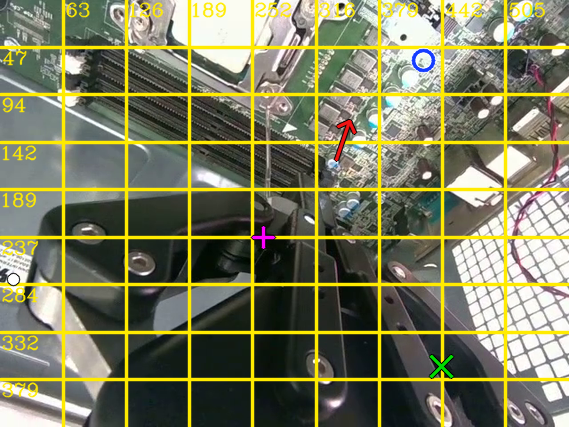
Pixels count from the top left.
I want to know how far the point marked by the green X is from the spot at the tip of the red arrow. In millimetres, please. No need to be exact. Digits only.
138

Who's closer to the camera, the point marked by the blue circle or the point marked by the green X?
point marked by the green X

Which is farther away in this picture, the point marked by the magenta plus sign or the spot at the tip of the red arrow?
spot at the tip of the red arrow

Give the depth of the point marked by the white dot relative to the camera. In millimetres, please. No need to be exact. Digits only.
138

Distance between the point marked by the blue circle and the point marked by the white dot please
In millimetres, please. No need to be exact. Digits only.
206

